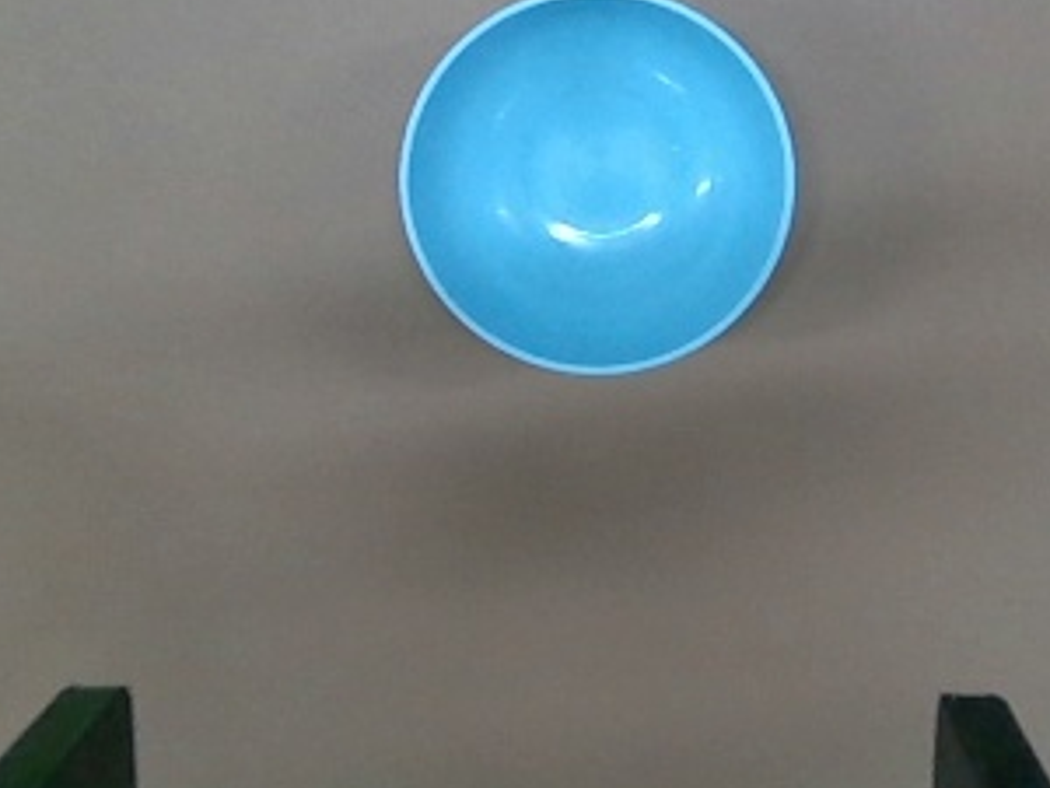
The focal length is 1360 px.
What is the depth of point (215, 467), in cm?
53.4
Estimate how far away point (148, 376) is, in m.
0.53
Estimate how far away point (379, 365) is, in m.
0.53
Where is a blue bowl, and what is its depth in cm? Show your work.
Location: (596, 162)
Opposite edges: (400, 180), (792, 180)
Apparent size = 792 - 400 = 392 px
Physical size ~ 13.4 cm
Depth = focal length * physical size / apparent size = 1360 * 13.4 / 392 = 46.5 cm
